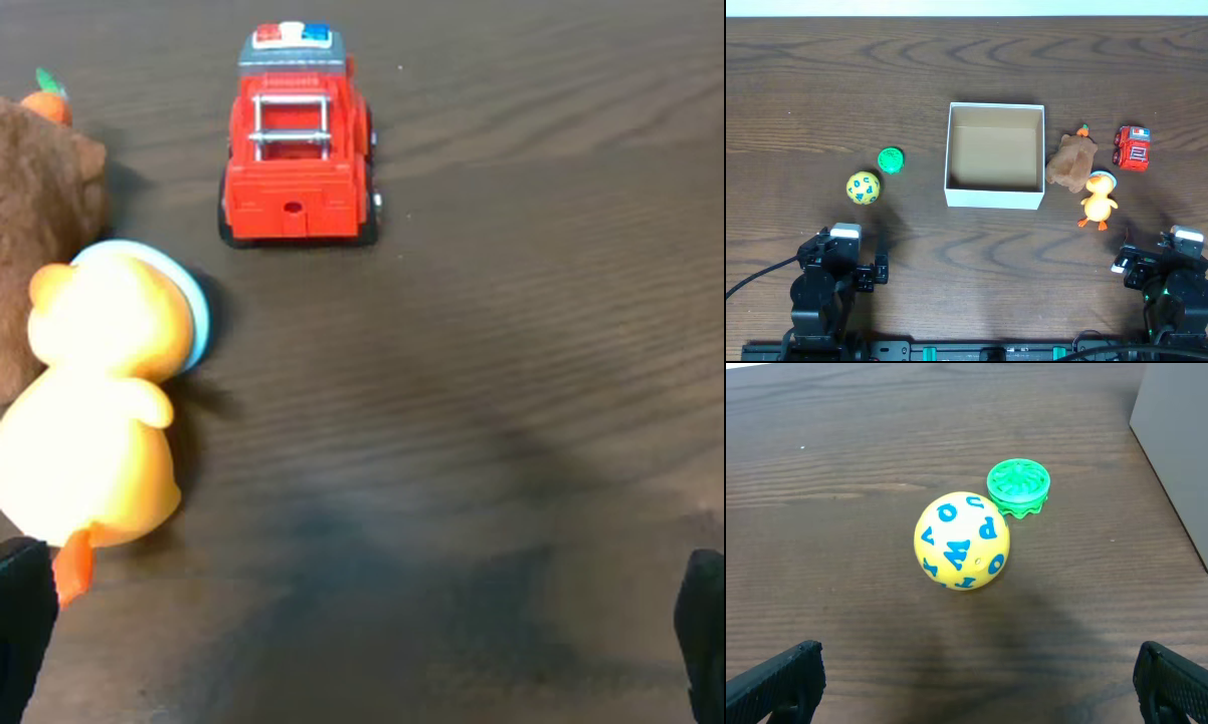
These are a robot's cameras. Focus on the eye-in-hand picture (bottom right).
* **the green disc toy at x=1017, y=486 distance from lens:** 26.6 centimetres
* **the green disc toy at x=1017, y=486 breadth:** 4.9 centimetres
